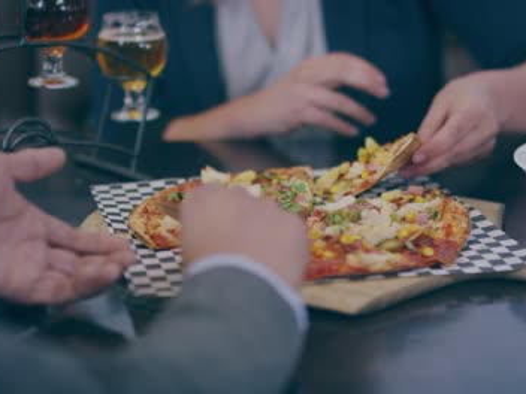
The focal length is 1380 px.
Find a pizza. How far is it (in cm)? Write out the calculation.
Location: (338, 212)
Opposite edges: (141, 203), (469, 221)
Size in pixels = √((469 − 141)² + (221 − 203)²) = 328 px
True size ≈ 29.8 cm
Distance from the camera = focal length × true size / size in pixels = 1380 × 29.8 / 328 = 125.4 cm
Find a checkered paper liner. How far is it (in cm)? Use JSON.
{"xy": [169, 261], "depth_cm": 119.2}
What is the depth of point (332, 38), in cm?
181.4
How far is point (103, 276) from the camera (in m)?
1.070
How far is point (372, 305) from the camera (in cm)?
109.7
